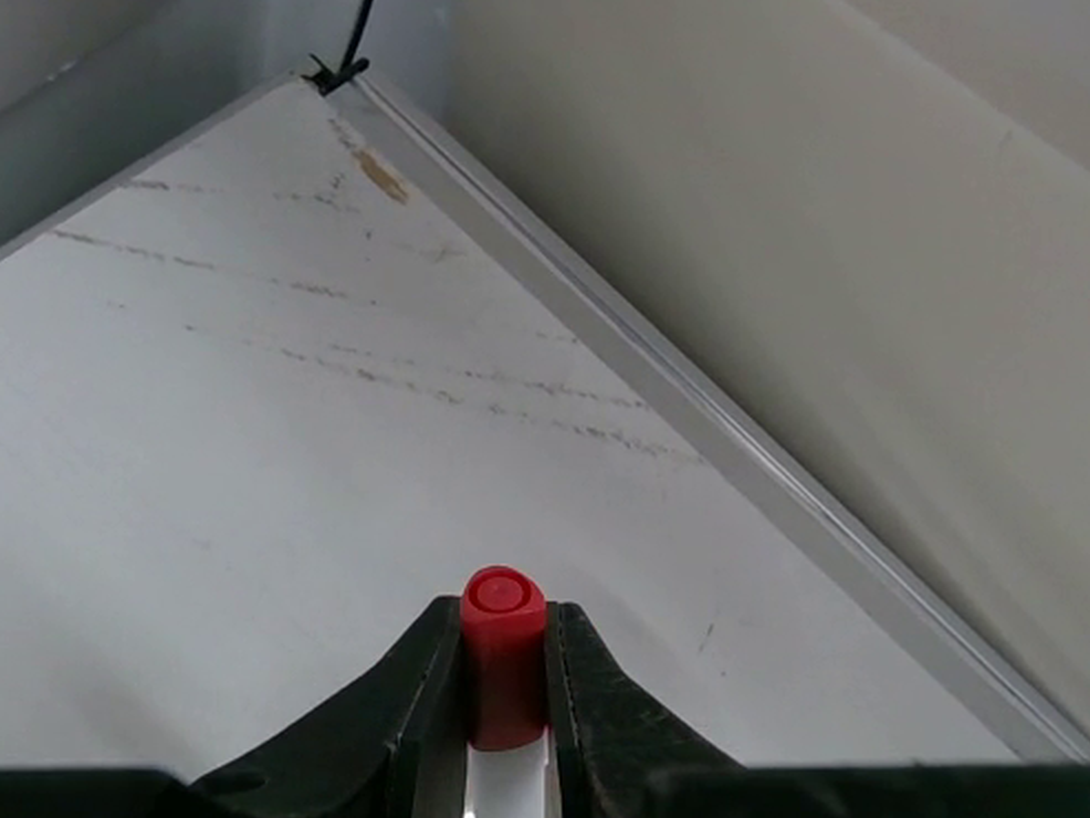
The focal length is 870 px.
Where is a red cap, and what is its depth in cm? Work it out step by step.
Location: (502, 644)
Opposite edges: (504, 567), (504, 748)
Apparent size = 748 - 567 = 181 px
Actual size ≈ 2.9 cm
Depth = focal length * actual size / apparent size = 870 * 2.9 / 181 = 13.9 cm
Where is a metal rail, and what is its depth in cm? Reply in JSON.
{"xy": [759, 456], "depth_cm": 41.1}
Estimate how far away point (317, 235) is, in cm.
35.5
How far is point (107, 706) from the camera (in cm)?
27.7
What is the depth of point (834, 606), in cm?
39.2
